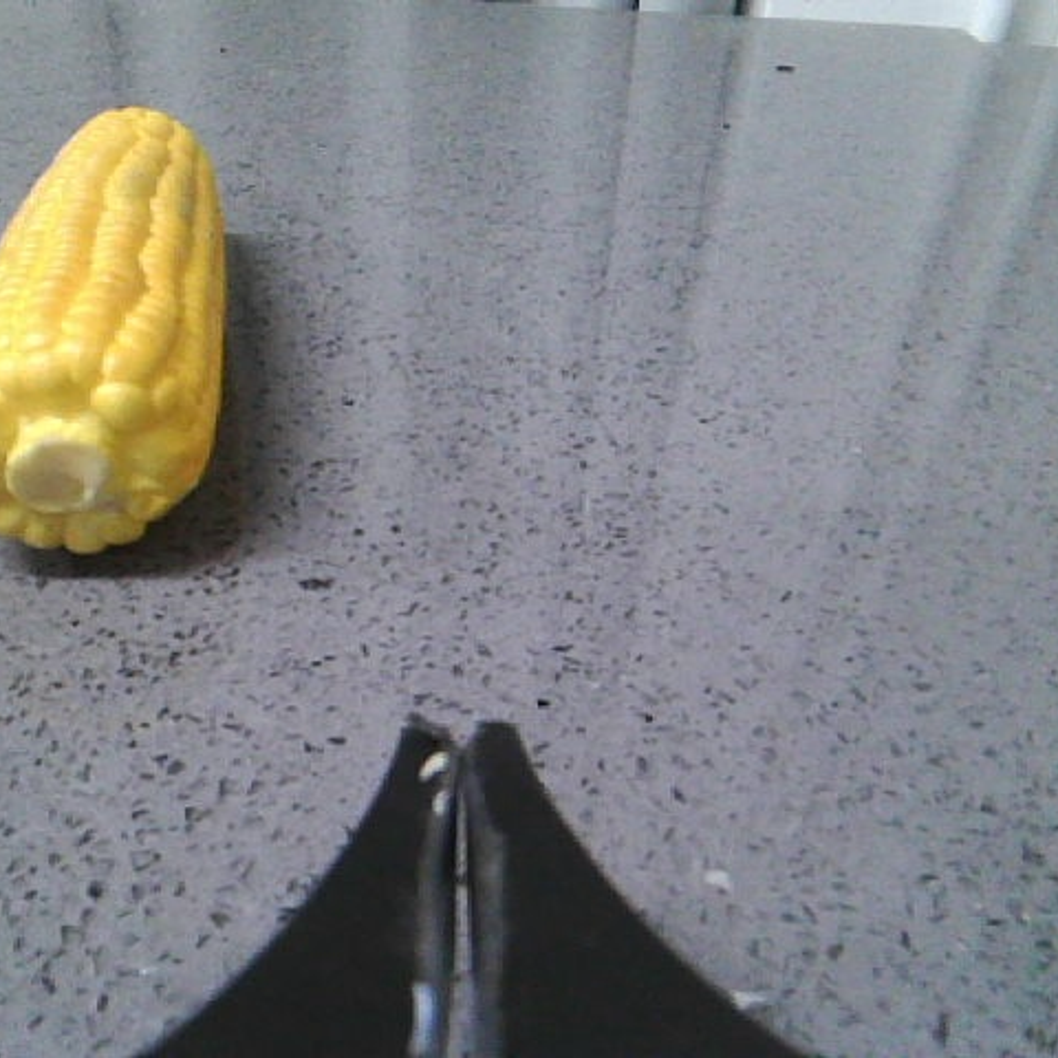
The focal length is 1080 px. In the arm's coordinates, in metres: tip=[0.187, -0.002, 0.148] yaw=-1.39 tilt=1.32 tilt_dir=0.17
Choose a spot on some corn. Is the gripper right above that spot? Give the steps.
Corn: pixel (87, 320)
Going straight down, the gripper lands at: (456, 1008)
Gap right in the image ≈ -0.062 m
Gap up in the image ≈ 0.096 m
Image right, in the arm's axes = (cos(yaw), sin(yaw)) = (cos(-1.39), sin(-1.39)) = (0.180, -0.984)
Image up, in the arm's axes = (-sin(yaw), cos(yaw)) = (0.984, 0.180)
Move = gap right × image right + gap up × image up = -0.062 × (0.180, -0.984) + 0.096 × (0.984, 0.180) = (0.083, 0.078) m
Target = tip + move = (0.187, -0.002) + (0.083, 0.078) = (0.270, 0.076) m
Length of the move = √(0.083² + 0.078²) = 0.114 m
Lined up (within 0.02 m)? 0.114 ≥ 0.02, so no
